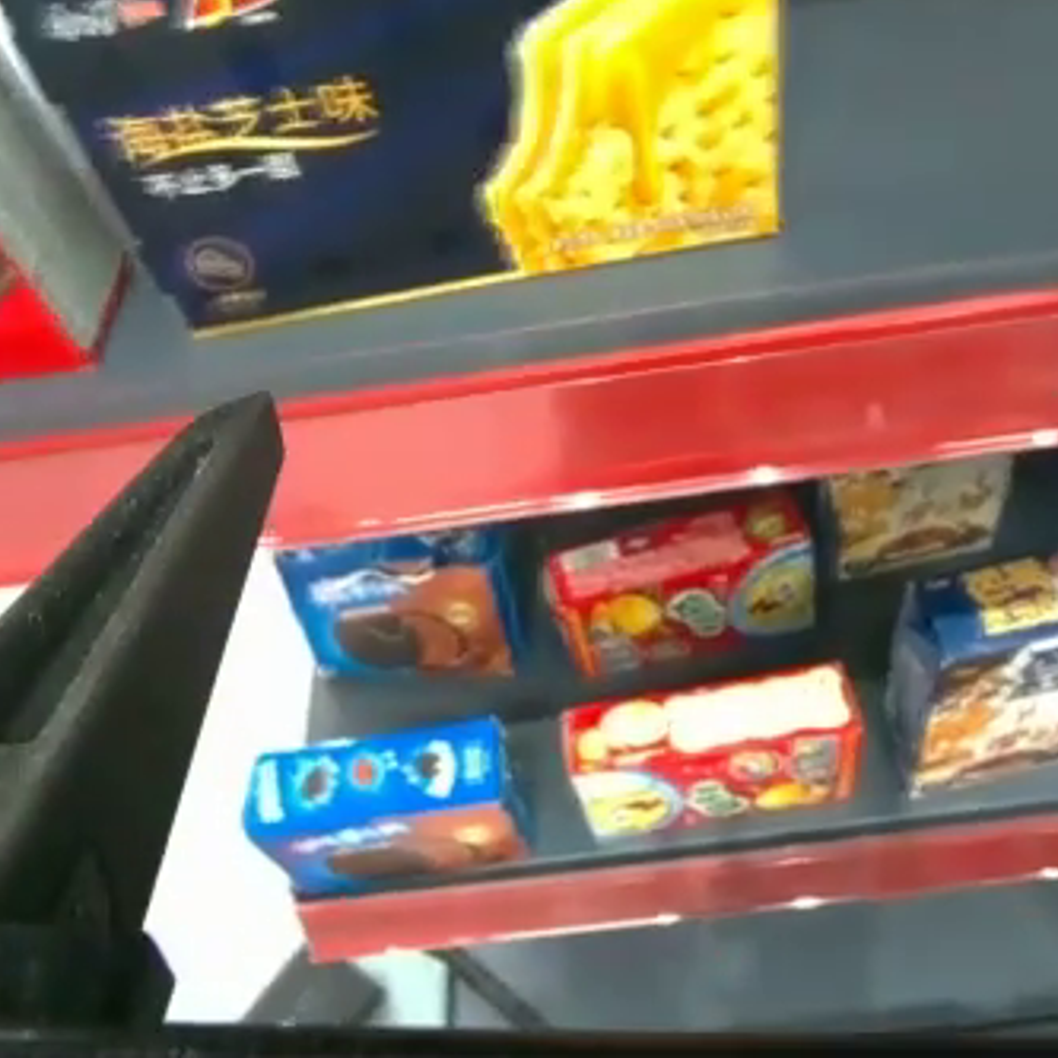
### What's the overall length of the red box at <722, 751>, in m? Number only.
0.150

### Please determine how far apart the dark blue biscuit box at <398, 598> and the red box at <722, 751> are. Answer in m. Number only.
0.193

